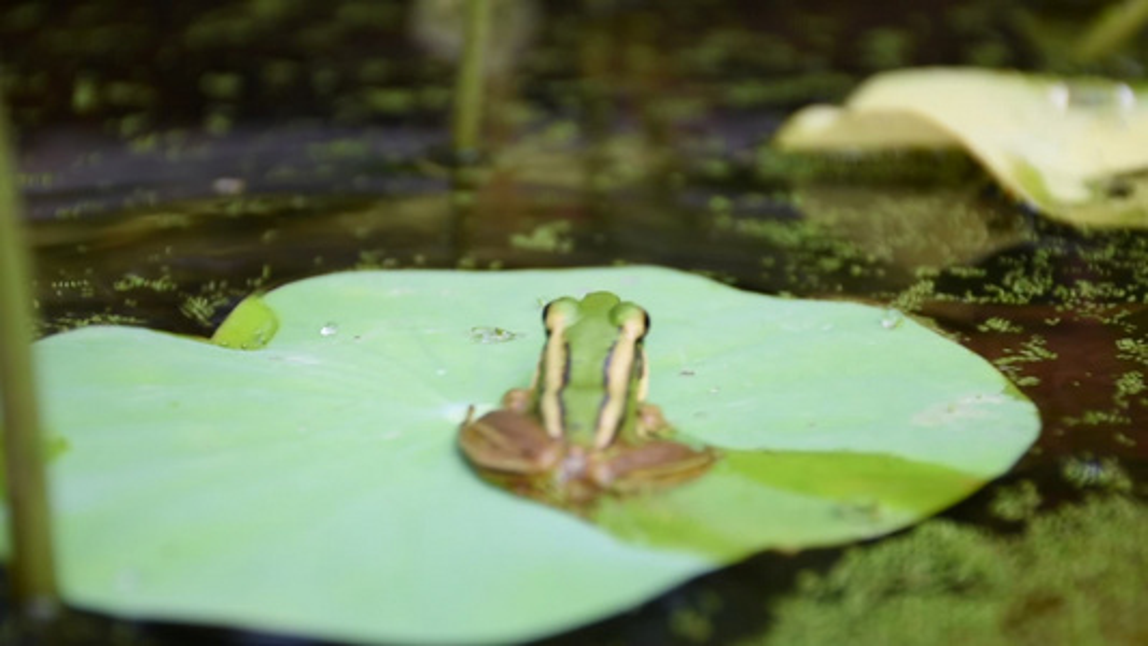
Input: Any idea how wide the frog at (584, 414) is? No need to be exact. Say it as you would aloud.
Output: Thirty-seven millimetres.
